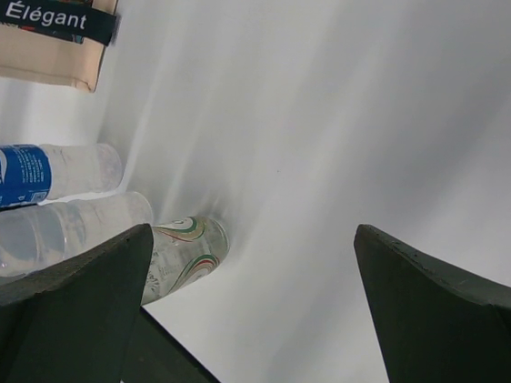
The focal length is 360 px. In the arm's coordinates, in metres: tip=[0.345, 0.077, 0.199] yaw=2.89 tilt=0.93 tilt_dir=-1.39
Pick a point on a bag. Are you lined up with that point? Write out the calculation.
Bag: at (38, 25)
Spot straight below the gripper: (359, 194)
Offset right in the picture ≈ -0.325 m
Offset up in the picture ≈ 0.179 m
Picture right, in the arm's axes = (cos(yaw), sin(yaw)) = (cos(2.89), sin(2.89)) = (-0.969, 0.249)
Picture up, in the arm's axes = (-sin(yaw), cos(yaw)) = (-0.249, -0.969)
Move = offset right × picture right + offset up × picture up = -0.325 × (-0.969, 0.249) + 0.179 × (-0.249, -0.969) = (0.270, -0.254) m
Goal = tip + move = (0.345, 0.077) + (0.270, -0.254) = (0.615, -0.177) m
Length of the move = √(0.270² + (-0.254)²) = 0.371 m
Lined up (within 0.02 m)? 0.371 ≥ 0.02, so no
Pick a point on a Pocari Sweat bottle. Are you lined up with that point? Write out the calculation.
Pocari Sweat bottle: at (4, 176)
Spot straight below the gripper: (359, 194)
Offset right in the picture ≈ -0.309 m
Offset up in the picture ≈ 0.018 m
Picture right, in the arm's axes = (cos(yaw), sin(yaw)) = (cos(2.89), sin(2.89)) = (-0.969, 0.249)
Picture up, in the arm's axes = (-sin(yaw), cos(yaw)) = (-0.249, -0.969)
Move = offset right × picture right + offset up × picture up = -0.309 × (-0.969, 0.249) + 0.018 × (-0.249, -0.969) = (0.295, -0.094) m
Goal = tip + move = (0.345, 0.077) + (0.295, -0.094) = (0.640, -0.017) m
Length of the move = √(0.295² + (-0.094)²) = 0.310 m
Lined up (within 0.02 m)? 0.310 ≥ 0.02, so no
